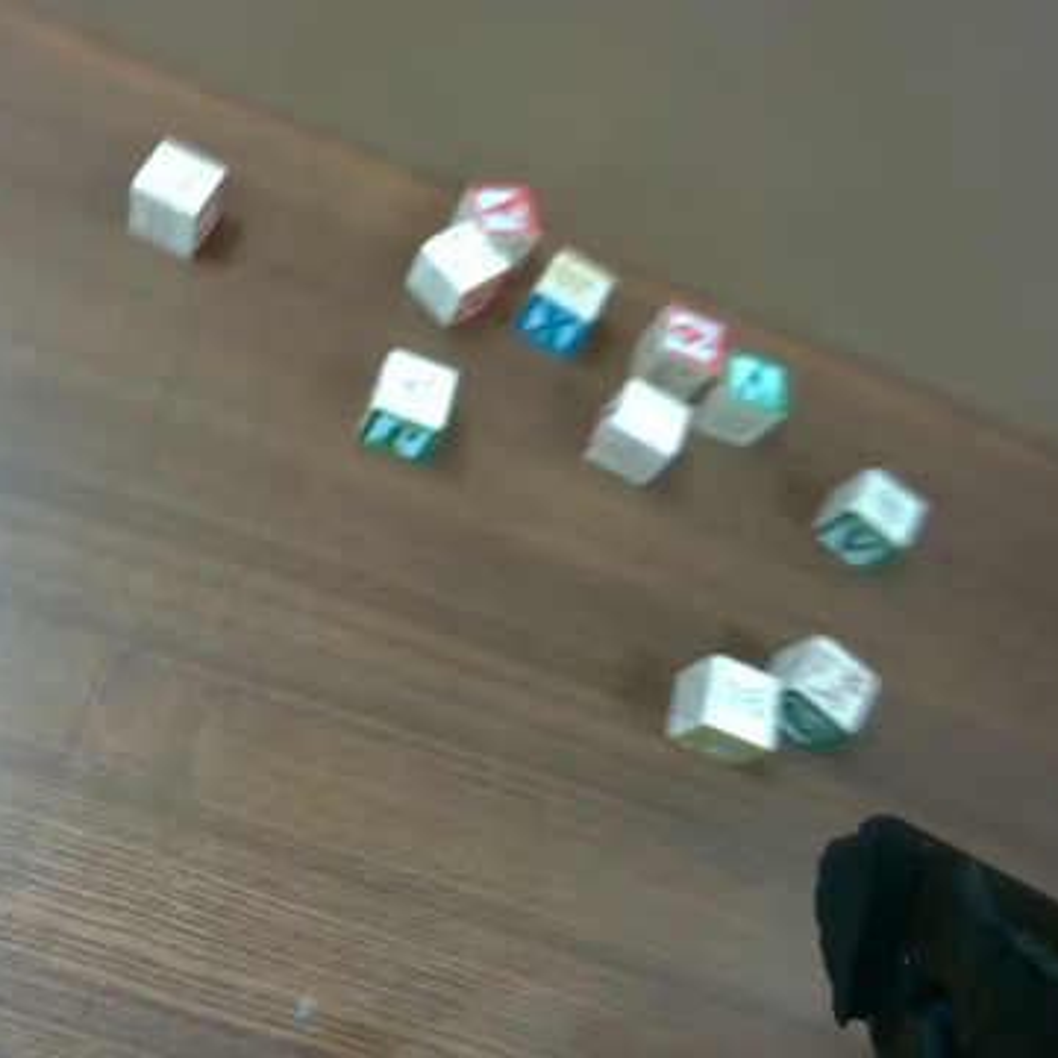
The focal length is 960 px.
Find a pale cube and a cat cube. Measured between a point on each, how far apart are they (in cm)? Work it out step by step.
Pale cube: pixel (830, 686), depth ~ 38.2 cm
Cat cube: pixel (724, 706), depth ~ 36.7 cm
Offset in the image plane ~ 4.8 cm
Depth offset = 38.2 - 36.7 = 1.5 cm
Total distance = sqrt(offset in the image plane**2 + depth offset**2) = sqrt(4.8**2 + 1.5**2) = 5.0 cm
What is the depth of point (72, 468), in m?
0.37
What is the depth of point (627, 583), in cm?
41.4
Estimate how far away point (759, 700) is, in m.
0.37
